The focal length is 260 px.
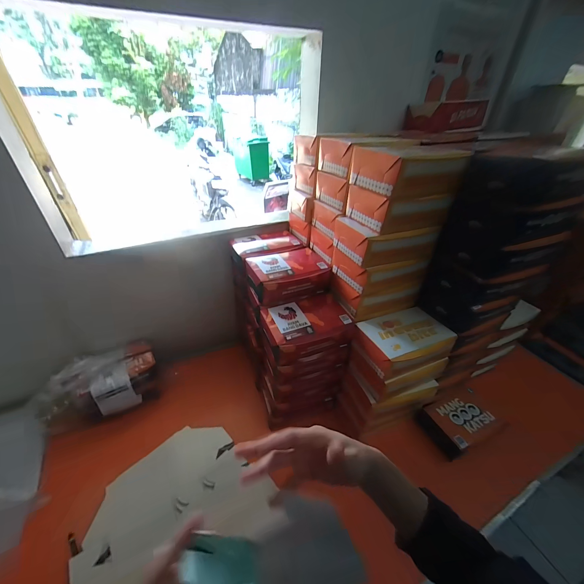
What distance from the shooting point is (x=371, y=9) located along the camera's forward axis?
2.322 ft

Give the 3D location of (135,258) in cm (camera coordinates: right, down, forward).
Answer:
(-40.6, -8.6, 68.3)

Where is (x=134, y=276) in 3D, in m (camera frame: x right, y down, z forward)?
(-0.413, -0.040, 0.693)

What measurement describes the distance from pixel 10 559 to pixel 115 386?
304 millimetres

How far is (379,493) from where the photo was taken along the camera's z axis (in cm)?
31.3

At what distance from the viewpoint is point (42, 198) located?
546 millimetres

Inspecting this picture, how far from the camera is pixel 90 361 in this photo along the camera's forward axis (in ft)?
2.093

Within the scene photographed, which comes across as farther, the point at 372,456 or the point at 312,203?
the point at 312,203

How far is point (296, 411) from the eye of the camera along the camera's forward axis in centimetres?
70.9

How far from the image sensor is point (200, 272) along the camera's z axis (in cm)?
76.4

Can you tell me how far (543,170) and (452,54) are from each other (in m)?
0.596

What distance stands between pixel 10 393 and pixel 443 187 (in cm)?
118.7

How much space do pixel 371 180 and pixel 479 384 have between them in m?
1.432

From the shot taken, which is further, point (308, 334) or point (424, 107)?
point (424, 107)

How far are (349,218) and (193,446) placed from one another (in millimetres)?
621

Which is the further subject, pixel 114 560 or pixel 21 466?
pixel 21 466

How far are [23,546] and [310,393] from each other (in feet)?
2.011

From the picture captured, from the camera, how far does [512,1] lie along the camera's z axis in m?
0.717

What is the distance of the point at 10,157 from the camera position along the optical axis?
0.463m

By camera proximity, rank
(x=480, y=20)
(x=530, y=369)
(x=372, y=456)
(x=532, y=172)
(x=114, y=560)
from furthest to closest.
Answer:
(x=530, y=369), (x=480, y=20), (x=114, y=560), (x=532, y=172), (x=372, y=456)

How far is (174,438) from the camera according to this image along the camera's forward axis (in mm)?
632

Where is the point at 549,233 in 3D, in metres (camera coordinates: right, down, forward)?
(0.441, -0.101, 0.452)

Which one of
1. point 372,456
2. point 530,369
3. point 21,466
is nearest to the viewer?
point 372,456
